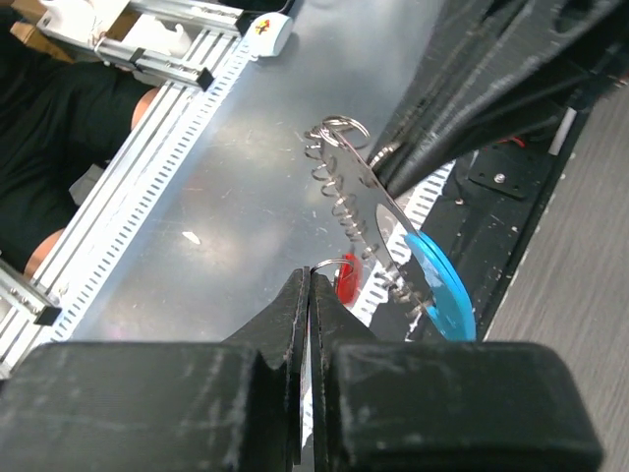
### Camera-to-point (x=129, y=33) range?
70.7 centimetres

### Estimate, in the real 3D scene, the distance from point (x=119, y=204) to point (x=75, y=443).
63.0 centimetres

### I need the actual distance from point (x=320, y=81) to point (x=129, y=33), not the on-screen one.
41.0 centimetres

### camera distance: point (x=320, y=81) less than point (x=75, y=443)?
No

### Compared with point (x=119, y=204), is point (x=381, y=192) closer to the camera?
Yes

